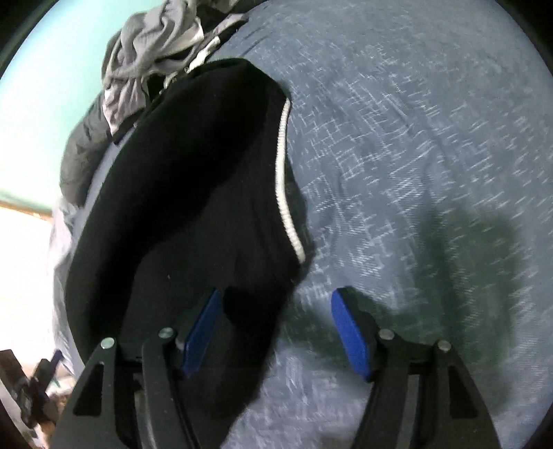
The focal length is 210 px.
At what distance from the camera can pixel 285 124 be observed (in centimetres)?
15.4

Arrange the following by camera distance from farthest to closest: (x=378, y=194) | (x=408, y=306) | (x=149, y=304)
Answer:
(x=149, y=304) > (x=378, y=194) > (x=408, y=306)

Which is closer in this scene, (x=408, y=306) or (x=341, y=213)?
(x=408, y=306)

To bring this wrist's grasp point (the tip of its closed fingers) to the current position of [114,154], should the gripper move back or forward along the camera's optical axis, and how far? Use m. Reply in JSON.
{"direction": "forward", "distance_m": 0.398}

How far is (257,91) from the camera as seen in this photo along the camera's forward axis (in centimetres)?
14.8

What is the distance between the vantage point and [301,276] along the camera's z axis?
0.12 metres

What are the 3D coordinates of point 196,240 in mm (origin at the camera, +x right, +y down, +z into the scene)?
(-57, 2, 145)

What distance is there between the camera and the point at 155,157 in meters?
0.12

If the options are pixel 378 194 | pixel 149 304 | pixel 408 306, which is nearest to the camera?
pixel 408 306

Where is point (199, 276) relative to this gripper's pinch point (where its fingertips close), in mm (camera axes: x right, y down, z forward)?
(-52, -10, 7)

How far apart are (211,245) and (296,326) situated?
7.7 centimetres

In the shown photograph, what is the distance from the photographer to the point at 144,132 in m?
0.12

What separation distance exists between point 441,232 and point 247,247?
114mm

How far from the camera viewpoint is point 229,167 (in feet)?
0.50

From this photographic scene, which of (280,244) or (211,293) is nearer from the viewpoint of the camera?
(211,293)

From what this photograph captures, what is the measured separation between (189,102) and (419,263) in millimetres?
184

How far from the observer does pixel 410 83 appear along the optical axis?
105mm

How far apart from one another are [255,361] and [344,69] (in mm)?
242

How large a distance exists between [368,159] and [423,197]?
4.2 centimetres

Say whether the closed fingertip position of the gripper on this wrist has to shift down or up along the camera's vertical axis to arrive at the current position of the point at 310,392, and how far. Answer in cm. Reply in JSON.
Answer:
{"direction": "down", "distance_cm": 5.7}

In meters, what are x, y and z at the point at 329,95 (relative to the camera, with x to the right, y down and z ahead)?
(0.044, -0.116, 0.142)

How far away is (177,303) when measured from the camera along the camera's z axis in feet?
0.43

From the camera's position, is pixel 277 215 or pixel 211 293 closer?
pixel 211 293

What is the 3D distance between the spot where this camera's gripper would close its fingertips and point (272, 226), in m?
0.04

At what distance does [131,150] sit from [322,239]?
149 mm

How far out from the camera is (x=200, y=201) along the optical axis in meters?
0.15

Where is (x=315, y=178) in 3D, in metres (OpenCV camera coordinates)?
(0.026, -0.040, 0.135)
